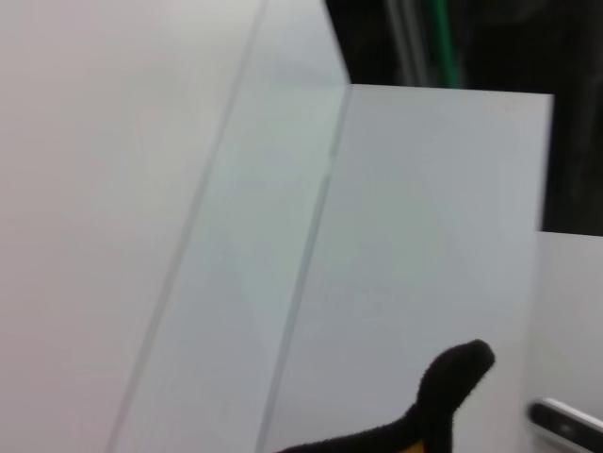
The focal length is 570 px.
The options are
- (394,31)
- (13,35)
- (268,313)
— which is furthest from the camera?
(394,31)

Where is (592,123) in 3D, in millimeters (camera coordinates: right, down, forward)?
(1608, -573, 3140)

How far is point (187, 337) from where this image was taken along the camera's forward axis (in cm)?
63.8

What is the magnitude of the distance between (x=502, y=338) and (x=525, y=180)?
0.260m

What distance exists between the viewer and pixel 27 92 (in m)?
0.412

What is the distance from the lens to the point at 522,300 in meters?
0.870

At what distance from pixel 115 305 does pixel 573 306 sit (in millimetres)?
1035

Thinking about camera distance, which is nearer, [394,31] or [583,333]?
[583,333]

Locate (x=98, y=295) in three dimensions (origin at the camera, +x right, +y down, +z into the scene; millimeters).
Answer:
(-172, 58, 504)

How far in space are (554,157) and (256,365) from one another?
3.136 m

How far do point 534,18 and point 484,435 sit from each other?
7.897 feet

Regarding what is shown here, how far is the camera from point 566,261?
1.279m

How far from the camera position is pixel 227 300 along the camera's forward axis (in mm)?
710

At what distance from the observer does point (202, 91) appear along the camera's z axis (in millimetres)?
608

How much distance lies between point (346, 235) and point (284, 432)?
316 millimetres

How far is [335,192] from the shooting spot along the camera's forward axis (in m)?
0.957

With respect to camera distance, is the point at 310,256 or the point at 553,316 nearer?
the point at 310,256

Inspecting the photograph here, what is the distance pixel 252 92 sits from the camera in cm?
70.9

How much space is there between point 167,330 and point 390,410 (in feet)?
1.305

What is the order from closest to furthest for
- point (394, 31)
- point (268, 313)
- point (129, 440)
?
1. point (129, 440)
2. point (268, 313)
3. point (394, 31)

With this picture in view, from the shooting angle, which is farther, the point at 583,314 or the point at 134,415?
the point at 583,314

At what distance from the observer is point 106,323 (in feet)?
1.701

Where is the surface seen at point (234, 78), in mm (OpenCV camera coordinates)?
(-70, -173, 664)
